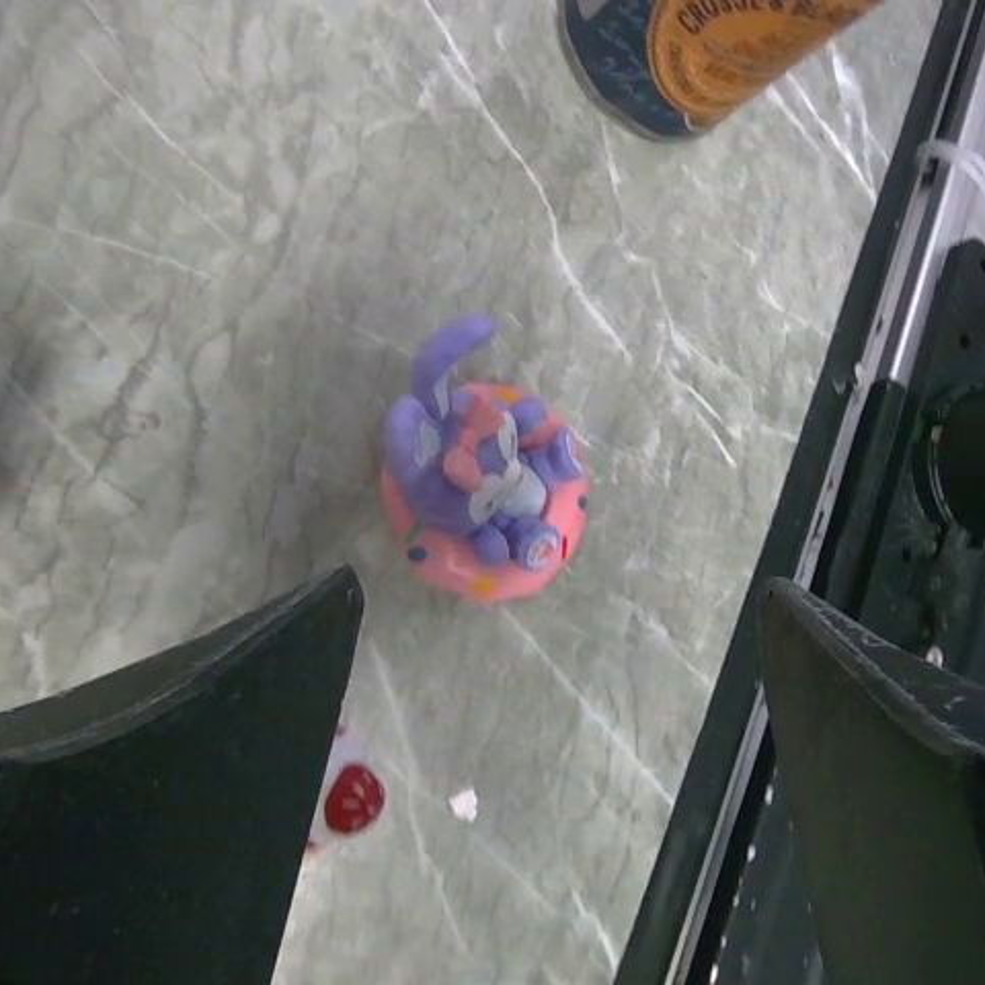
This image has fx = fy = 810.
From the end effector fingertips to the tin can it is 18.0 centimetres.
Right now, the purple bunny @ (477, 462) is 5.0 centimetres from the gripper tips.
